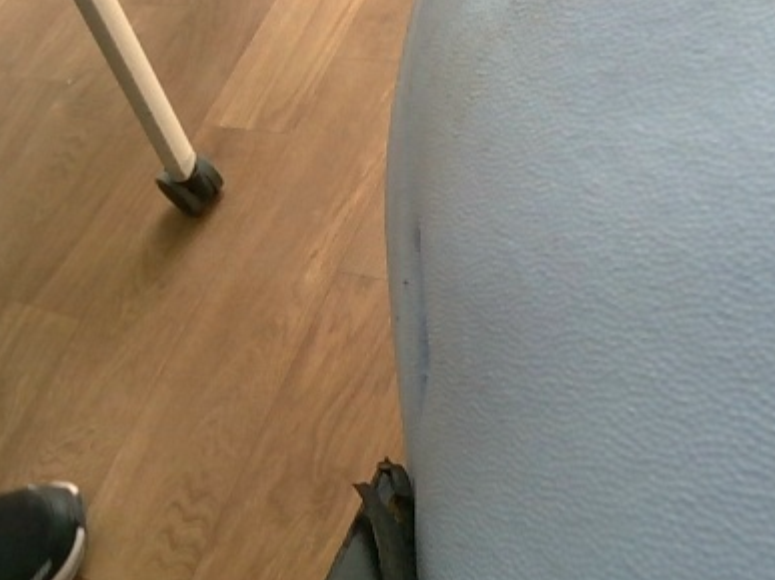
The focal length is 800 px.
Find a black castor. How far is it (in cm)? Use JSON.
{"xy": [199, 191], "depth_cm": 70.8}
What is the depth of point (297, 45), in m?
0.80
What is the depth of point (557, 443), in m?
0.07
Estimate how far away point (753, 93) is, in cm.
6.2
